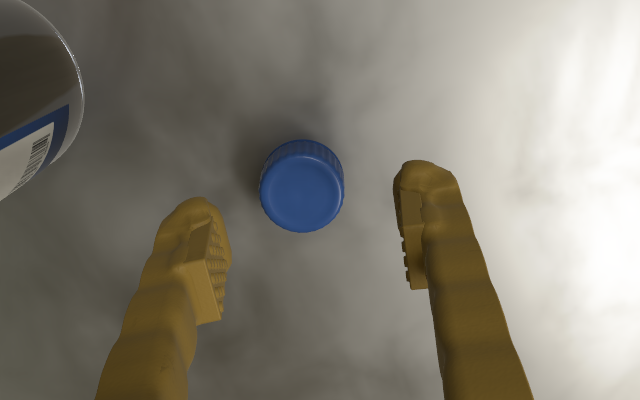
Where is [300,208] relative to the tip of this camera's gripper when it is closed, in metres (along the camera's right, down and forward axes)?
(-0.004, -0.003, 0.027)

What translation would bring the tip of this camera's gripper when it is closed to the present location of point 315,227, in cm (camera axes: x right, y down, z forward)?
(0.1, 0.4, 3.0)

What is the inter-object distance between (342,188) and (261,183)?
29 mm

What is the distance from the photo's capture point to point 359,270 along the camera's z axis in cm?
23.0

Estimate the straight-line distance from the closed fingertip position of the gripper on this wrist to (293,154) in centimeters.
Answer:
3.1

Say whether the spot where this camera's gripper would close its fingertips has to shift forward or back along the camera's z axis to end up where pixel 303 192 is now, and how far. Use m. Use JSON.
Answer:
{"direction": "forward", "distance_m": 0.025}

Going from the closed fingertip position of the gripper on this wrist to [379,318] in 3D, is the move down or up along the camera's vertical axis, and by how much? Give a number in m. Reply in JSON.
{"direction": "down", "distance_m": 0.044}

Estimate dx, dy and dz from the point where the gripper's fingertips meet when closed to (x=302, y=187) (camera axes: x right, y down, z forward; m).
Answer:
(-0.003, -0.010, 0.025)

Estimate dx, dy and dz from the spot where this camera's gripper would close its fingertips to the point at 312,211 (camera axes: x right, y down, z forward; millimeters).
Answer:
(0, -2, 28)

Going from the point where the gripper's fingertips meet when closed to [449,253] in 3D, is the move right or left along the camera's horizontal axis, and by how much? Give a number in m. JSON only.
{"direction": "right", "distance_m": 0.031}

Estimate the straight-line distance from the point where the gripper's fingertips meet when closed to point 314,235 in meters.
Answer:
0.051

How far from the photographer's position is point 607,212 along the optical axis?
0.222 metres

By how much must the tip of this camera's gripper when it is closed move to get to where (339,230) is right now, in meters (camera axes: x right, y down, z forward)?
(0.011, 0.006, 0.050)

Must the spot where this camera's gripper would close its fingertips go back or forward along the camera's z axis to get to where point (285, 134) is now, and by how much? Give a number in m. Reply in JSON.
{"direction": "forward", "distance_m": 0.036}

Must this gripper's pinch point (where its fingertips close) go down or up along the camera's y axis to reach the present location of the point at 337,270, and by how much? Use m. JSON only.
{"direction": "down", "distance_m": 0.023}

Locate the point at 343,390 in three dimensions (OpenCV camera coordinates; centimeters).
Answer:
(1.1, 8.5, 25.2)

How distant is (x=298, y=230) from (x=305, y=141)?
3.3 cm

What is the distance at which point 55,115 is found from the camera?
0.176 m

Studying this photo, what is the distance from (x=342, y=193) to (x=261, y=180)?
0.095 feet

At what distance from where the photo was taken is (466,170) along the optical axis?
0.215 meters
